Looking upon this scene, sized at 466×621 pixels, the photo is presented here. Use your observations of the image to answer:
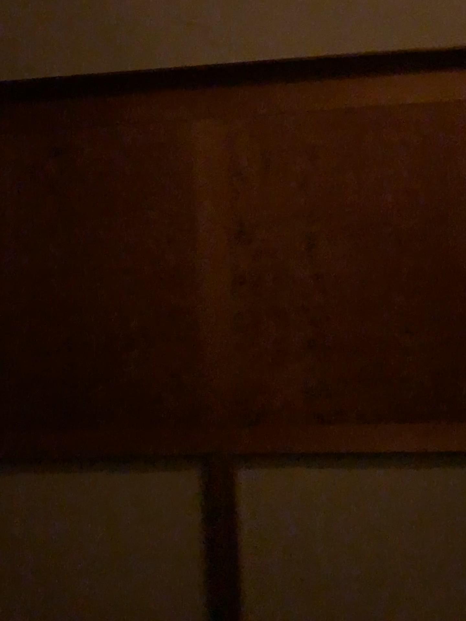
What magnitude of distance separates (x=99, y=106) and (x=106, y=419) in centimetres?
113

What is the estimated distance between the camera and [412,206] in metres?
1.81

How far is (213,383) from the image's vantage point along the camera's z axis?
6.06ft

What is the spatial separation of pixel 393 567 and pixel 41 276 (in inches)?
64.6

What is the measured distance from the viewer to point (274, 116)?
1831 millimetres

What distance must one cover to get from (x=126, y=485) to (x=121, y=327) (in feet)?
1.91

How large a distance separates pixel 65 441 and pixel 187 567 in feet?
2.09

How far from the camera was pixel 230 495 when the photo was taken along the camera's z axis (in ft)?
6.13

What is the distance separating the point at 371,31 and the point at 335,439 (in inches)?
57.2

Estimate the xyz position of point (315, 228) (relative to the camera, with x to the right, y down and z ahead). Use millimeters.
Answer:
(296, -268, 1827)

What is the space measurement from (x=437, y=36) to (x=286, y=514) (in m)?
1.78

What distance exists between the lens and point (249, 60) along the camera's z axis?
185 cm

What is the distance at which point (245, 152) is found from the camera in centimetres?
184

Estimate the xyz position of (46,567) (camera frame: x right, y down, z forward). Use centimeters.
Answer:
(-69, 97, 190)

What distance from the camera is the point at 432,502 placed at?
1.83 meters

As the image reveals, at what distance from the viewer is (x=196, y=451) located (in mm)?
1857

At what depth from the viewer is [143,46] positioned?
1.88 metres

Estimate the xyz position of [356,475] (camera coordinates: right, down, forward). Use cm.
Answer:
(45, 61, 185)
